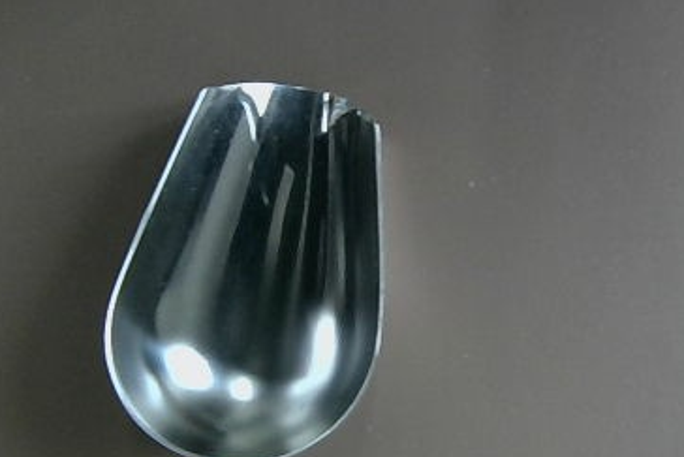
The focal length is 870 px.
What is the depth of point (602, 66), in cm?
35.3
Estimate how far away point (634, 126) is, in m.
0.352
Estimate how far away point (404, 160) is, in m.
0.352
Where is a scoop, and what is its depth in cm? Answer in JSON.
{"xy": [247, 296], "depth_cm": 32.6}
